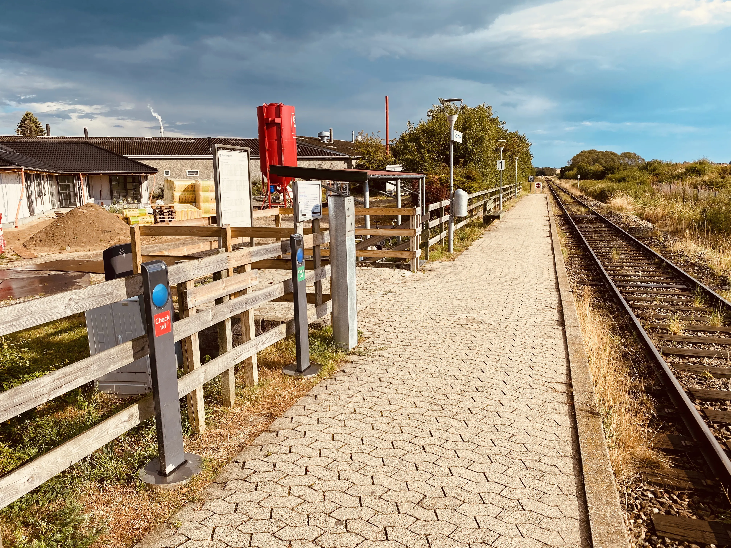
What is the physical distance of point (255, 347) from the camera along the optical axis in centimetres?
486

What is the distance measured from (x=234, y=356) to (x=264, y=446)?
0.84 m

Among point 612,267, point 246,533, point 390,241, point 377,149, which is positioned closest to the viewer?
point 246,533

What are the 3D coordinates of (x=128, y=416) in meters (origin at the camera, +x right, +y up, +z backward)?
(-1.40, -0.85, -3.33)

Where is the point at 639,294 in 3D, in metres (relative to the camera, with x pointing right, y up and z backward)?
(4.99, -0.38, -10.23)

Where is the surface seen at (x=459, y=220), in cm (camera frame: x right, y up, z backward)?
(315, 178, -1886)

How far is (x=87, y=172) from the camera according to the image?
32.9 meters

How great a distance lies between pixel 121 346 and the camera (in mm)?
3260

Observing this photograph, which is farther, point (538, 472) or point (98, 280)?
point (98, 280)

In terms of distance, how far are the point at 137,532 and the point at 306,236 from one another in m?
3.47

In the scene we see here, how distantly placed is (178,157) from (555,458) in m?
46.2

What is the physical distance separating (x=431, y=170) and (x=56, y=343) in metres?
26.4

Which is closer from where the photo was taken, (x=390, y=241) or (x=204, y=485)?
(x=204, y=485)

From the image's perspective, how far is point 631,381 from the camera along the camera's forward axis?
6.04m

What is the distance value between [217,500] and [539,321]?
548 cm

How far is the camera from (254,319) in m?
6.73

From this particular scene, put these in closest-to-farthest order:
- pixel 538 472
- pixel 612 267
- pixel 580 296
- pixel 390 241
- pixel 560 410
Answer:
pixel 538 472 < pixel 560 410 < pixel 580 296 < pixel 612 267 < pixel 390 241

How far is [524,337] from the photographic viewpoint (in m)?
6.89

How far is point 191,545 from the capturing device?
2896 millimetres

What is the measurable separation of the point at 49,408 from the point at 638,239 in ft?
59.9

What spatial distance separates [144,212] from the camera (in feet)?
86.0

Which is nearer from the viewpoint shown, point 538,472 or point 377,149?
point 538,472

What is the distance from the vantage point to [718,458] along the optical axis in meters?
4.16
